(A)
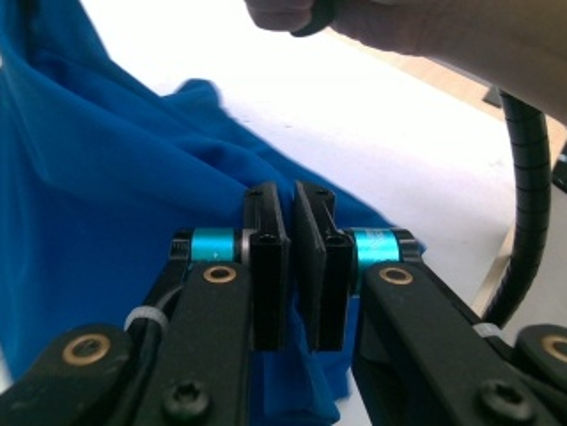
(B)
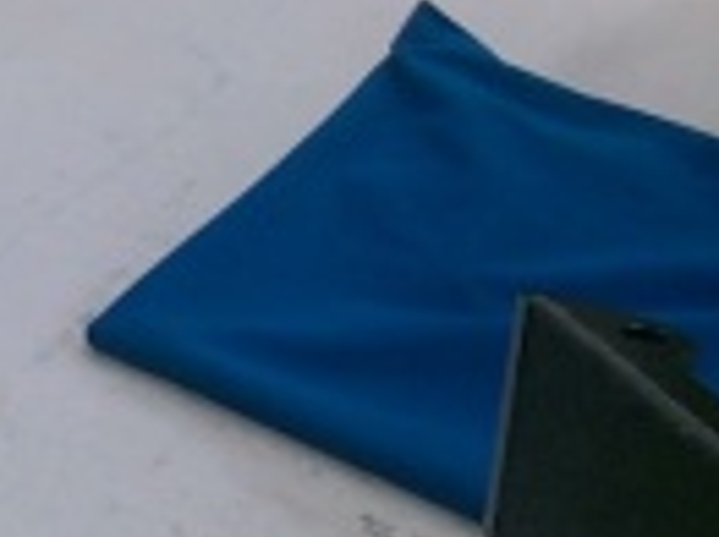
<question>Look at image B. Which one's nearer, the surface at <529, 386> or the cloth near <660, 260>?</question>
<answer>The surface at <529, 386></answer>
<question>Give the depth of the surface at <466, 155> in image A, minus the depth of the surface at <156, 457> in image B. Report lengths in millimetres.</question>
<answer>44 mm</answer>
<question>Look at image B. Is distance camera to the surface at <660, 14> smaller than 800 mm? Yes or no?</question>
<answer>Yes</answer>
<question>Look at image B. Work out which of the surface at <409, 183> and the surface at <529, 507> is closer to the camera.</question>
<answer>The surface at <529, 507></answer>
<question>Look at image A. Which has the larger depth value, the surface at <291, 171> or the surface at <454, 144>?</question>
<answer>The surface at <454, 144></answer>
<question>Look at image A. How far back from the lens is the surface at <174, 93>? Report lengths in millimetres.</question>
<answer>292 mm</answer>
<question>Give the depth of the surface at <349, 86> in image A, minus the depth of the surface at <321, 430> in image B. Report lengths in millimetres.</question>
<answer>73 mm</answer>
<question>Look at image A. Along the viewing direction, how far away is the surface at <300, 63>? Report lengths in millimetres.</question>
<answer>378 mm</answer>
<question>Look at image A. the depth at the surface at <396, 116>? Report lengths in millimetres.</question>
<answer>345 mm</answer>
